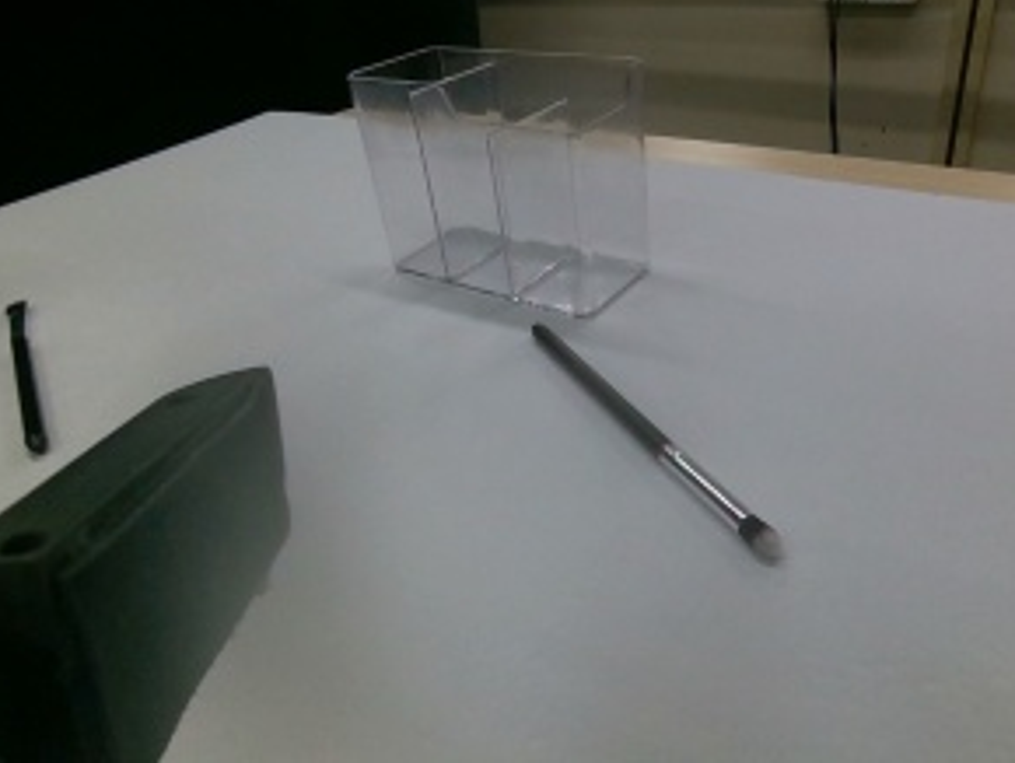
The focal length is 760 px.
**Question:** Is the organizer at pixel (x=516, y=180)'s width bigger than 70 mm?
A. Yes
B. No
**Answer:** A

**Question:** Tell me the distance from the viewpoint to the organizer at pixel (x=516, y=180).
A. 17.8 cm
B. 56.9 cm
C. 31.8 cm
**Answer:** C

